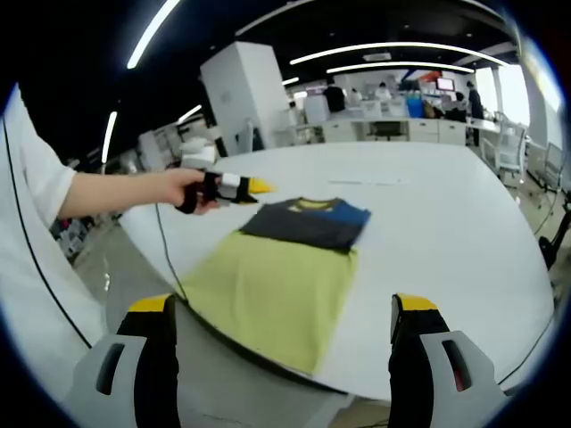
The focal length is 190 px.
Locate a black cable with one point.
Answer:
(167,254)

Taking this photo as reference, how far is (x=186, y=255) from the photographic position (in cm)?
50.1

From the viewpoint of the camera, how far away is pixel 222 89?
2728 mm

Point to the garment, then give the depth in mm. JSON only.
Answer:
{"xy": [308, 221], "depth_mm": 481}

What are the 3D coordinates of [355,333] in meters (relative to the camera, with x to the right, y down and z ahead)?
(0.104, 0.170, 0.216)

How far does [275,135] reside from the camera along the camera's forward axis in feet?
10.134

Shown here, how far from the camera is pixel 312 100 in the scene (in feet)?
7.455

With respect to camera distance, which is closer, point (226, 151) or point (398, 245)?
point (398, 245)

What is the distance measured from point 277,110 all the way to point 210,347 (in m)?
3.511

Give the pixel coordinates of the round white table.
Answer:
(446, 223)

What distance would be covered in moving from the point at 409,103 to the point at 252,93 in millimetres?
2311

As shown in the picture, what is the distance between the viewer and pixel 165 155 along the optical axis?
6282mm

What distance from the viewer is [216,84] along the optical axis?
271.2 cm

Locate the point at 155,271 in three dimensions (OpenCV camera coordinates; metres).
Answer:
(-0.385, 0.173, 0.466)

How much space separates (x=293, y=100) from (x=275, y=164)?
7397 mm

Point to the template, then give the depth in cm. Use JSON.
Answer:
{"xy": [268, 294], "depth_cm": 32.3}

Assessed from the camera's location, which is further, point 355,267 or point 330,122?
point 330,122

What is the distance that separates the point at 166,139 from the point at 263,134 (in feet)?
17.936

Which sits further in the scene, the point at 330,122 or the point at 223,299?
the point at 330,122

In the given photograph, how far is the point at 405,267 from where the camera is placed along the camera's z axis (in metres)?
0.280

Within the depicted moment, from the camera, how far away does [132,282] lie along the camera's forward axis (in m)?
0.441
